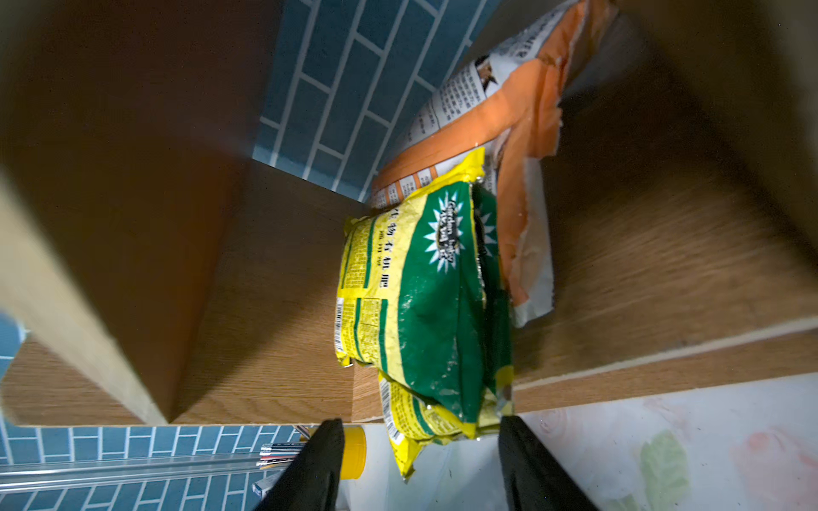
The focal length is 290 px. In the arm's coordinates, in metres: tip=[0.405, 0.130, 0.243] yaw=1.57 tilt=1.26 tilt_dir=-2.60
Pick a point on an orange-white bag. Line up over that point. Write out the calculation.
Orange-white bag: at (492, 107)
Where the gripper would land: (694, 430)
Offset right in the image ≈ 0.038 m (measured in the arm's xy plane; from this camera angle, the point appears left of the landing spot)
Offset up in the image ≈ 0.120 m
Image right, in the arm's axes = (cos(yaw), sin(yaw)) = (cos(1.57), sin(1.57)) = (0.001, 1.000)
Image up, in the arm's axes = (-sin(yaw), cos(yaw)) = (-1.000, 0.001)
Move = offset right × image right + offset up × image up = 0.038 × (0.001, 1.000) + 0.120 × (-1.000, 0.001) = (-0.120, 0.038) m
Goal = tip + move = (0.405, 0.130) + (-0.120, 0.038) = (0.285, 0.168) m
Length of the move = √((-0.120)² + 0.038²) = 0.126 m
Already lined up (within 0.02 m)? 0.126 ≥ 0.02, so no
